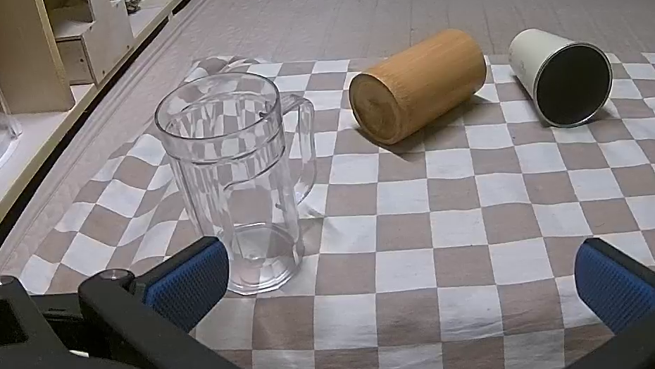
Does dragging the checkered cloth at (436, 274) leftward take it away from the middle of the image?
Answer: No
To get the checkered cloth at (436, 274) out of the picture by the longest sideways route, do I slide it left or right?
Answer: Left
